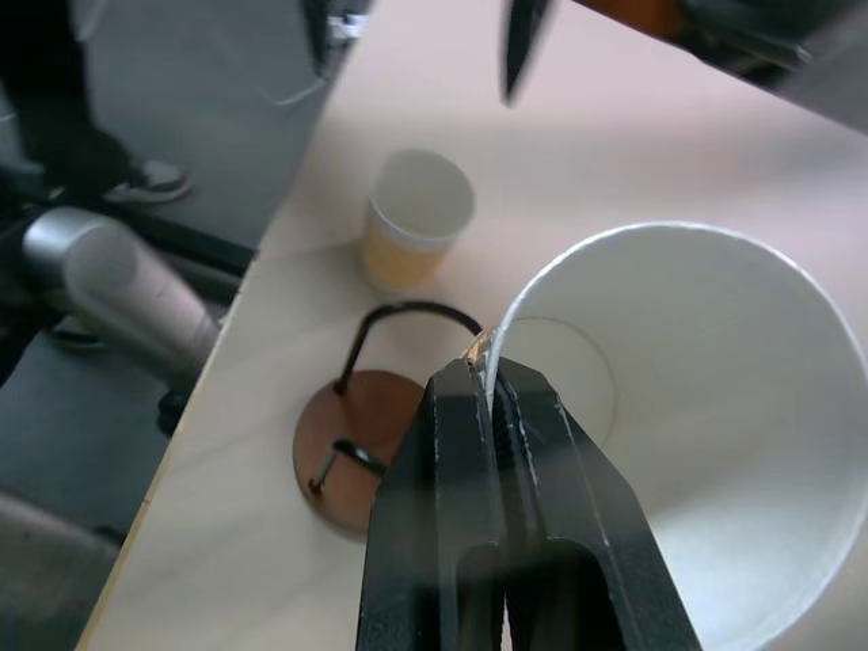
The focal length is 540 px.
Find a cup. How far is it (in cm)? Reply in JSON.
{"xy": [393, 254], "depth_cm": 35.7}
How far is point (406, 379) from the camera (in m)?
0.365
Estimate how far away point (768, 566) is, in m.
0.093
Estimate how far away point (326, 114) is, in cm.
46.2
